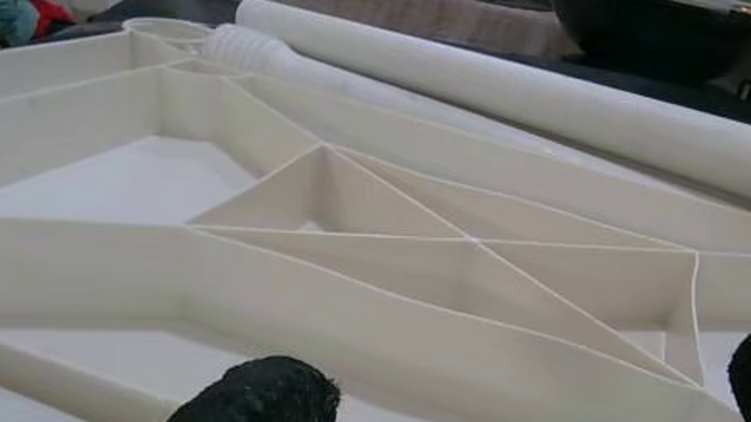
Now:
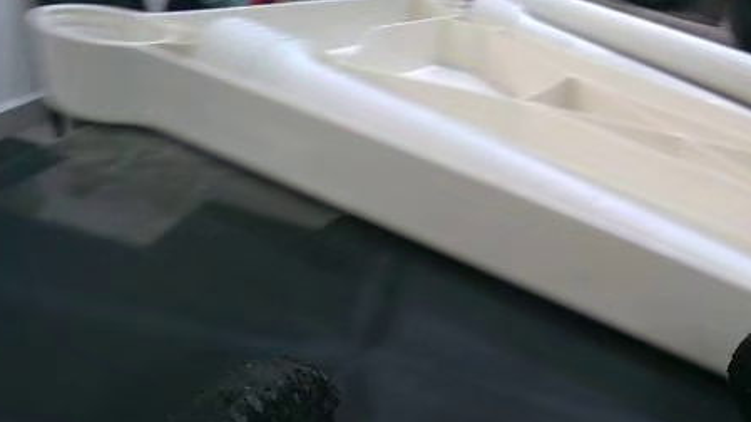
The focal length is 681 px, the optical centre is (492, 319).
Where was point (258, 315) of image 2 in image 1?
out of view
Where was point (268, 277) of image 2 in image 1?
out of view
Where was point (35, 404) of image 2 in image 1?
out of view
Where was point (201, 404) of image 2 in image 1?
on the gripper
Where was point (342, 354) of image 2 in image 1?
out of view
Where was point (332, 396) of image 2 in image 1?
on the gripper
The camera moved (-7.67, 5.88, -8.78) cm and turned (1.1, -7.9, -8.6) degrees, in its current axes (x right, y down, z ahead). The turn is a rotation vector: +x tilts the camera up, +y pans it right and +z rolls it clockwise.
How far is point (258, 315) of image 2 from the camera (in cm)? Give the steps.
Same point in image 1: out of view, so can't triangulate
Depth by eye ≈ 21.9 cm
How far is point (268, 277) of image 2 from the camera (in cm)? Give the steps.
Same point in image 1: out of view, so can't triangulate
Depth by eye ≈ 23.8 cm
